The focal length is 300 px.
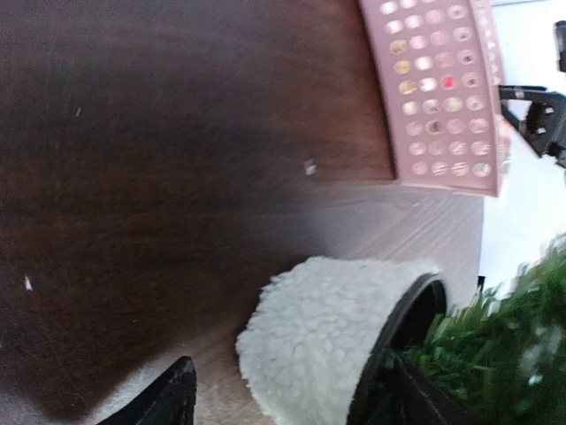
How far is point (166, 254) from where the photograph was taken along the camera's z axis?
4.03 inches

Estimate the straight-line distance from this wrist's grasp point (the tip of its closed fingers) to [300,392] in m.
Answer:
0.009

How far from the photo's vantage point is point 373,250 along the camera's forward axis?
20.8 centimetres

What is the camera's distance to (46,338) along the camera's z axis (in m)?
0.070

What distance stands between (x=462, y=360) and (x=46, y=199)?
0.474ft

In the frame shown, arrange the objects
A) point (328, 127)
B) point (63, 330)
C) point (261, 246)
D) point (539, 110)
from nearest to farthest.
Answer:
point (63, 330)
point (261, 246)
point (328, 127)
point (539, 110)

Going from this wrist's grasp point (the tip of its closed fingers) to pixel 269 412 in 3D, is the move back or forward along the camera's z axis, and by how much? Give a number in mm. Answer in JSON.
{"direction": "forward", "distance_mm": 18}

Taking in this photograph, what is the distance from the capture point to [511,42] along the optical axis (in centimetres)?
49.0

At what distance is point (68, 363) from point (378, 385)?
0.357 feet

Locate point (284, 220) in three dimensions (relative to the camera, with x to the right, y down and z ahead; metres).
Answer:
(-0.003, -0.001, 0.143)

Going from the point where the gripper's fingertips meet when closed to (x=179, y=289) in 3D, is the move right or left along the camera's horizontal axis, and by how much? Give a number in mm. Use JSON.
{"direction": "left", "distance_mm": 44}

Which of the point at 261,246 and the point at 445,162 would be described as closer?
the point at 261,246

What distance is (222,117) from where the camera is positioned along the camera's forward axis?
114mm

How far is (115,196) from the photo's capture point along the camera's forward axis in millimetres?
87

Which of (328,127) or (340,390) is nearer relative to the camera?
(340,390)

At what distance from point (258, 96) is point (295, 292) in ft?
0.289

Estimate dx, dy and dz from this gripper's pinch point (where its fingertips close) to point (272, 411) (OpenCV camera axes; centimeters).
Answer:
(-0.9, 2.6, 1.4)

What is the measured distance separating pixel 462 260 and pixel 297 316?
44.2 cm

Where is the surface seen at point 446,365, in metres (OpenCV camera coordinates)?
(0.053, 0.049, 0.085)

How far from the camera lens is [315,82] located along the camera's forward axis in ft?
0.495

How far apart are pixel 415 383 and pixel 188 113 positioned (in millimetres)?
119

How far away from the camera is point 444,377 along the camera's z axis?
82 millimetres

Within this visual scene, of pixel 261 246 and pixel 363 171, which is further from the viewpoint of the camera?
pixel 363 171

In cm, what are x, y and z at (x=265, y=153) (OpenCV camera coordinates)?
(-1.1, -3.1, 13.2)

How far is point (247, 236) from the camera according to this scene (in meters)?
0.128

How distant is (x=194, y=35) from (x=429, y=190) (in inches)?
10.54

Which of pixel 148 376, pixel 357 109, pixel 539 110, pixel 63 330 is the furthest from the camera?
pixel 539 110
